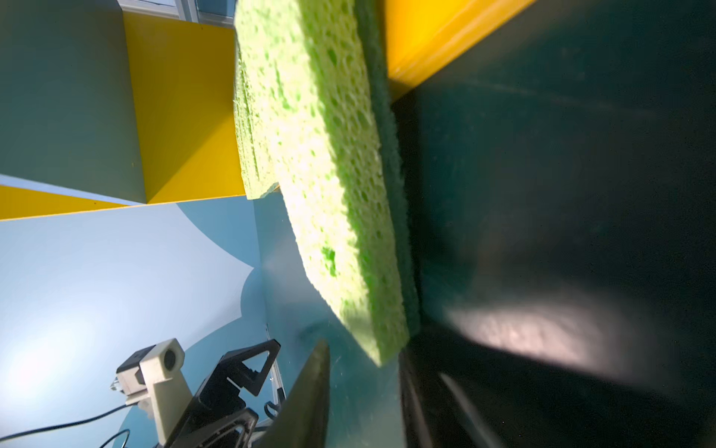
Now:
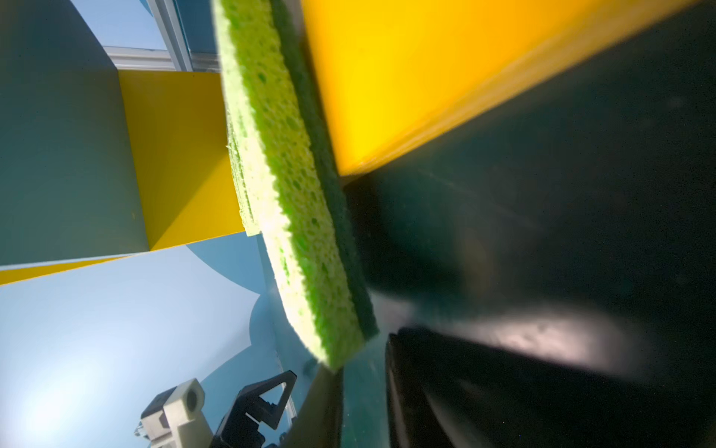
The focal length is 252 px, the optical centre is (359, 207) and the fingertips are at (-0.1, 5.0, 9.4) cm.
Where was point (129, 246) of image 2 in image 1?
[126, 193]
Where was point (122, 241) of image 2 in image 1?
[119, 187]
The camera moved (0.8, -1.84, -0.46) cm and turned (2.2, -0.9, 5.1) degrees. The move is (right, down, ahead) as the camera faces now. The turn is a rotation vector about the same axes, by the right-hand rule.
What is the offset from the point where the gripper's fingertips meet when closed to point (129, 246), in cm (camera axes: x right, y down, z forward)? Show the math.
Match in image 1: (126, 193)
Lens distortion: small, but non-square pixels can throw off triangulation
Depth by eye ≈ 23.1 cm
Right of the camera ≈ -21.3 cm
Down from the camera ≈ 3.4 cm
From the fingertips = (right, down, depth) - fingertips = (-21.3, 3.4, 23.1) - (-0.1, 5.0, 9.4) = (-21.2, -1.6, 13.7) cm
Would closing now pinch that exact spot? no
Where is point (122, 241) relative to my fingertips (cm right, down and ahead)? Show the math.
Match in image 1: (119, 187)
Lens distortion: small, but non-square pixels can throw off triangulation
Depth by eye ≈ 22.0 cm
Right of the camera ≈ -20.9 cm
Down from the camera ≈ 2.8 cm
From the fingertips = (right, down, depth) - fingertips = (-20.9, 2.8, 22.0) - (-0.1, 5.0, 9.4) = (-20.8, -2.2, 12.6) cm
Would closing now pinch that exact spot? no
